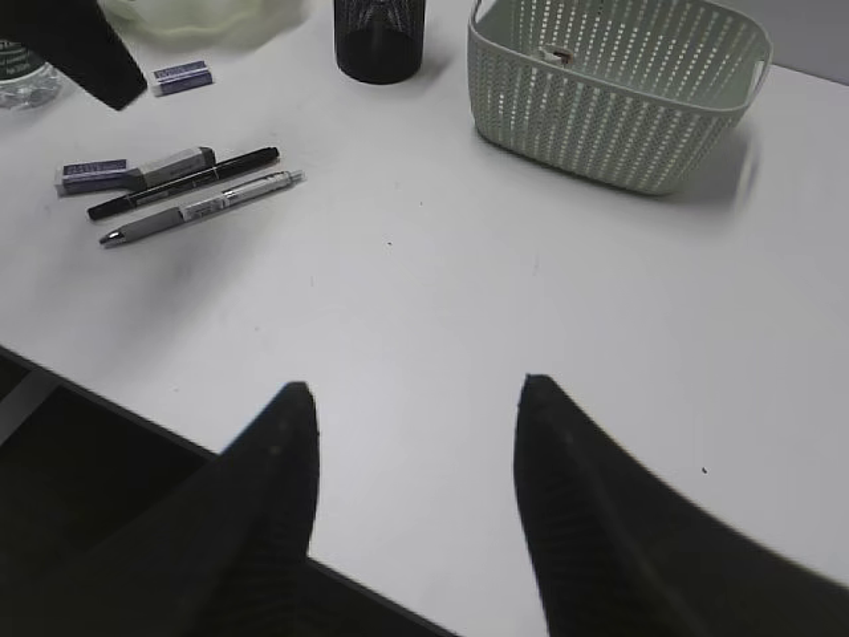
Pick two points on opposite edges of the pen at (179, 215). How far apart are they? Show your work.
True span ≈ 14.4 cm
Endpoints: (101, 242), (302, 174)
Apparent span = √((302 - 101)² + (242 - 174)²) = 212 px
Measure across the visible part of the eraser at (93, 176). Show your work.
True span ≈ 4.7 cm
Endpoints: (56, 181), (126, 172)
Apparent span = √((126 - 56)² + (181 - 172)²) = 71 px
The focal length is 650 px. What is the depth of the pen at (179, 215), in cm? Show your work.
Depth = focal length · true span / apparent span = 650 · 14.4 / 212 = 44.2 cm
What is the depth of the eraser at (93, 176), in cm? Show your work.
Depth = focal length · true span / apparent span = 650 · 4.7 / 71 = 43.0 cm
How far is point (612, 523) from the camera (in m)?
0.07
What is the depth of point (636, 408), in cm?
37.7
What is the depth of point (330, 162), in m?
0.50
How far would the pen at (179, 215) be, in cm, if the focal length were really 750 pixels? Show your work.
Depth = focal length · true span / apparent span = 750 · 14.4 / 212 = 50.9 cm
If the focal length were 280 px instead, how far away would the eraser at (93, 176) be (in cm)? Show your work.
Depth = focal length · true span / apparent span = 280 · 4.7 / 71 = 18.5 cm
